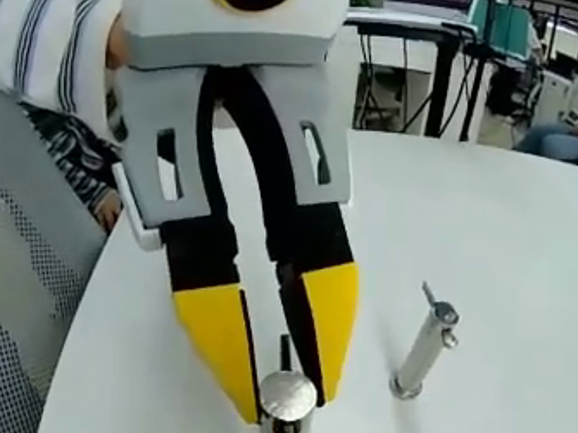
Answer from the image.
Let me know the depth of the surface at column 187, row 166. Roughly is fine. Spell it out.
Answer:
eleven centimetres
Is the surface at column 306, row 404 farther from the camera than the surface at column 6, row 128, or is it the other way around?
Answer:
the surface at column 6, row 128
Between the surface at column 111, row 45 and the surface at column 145, row 116, what's the distance? Roughly is fine. Spell it out.
Answer:
seven centimetres
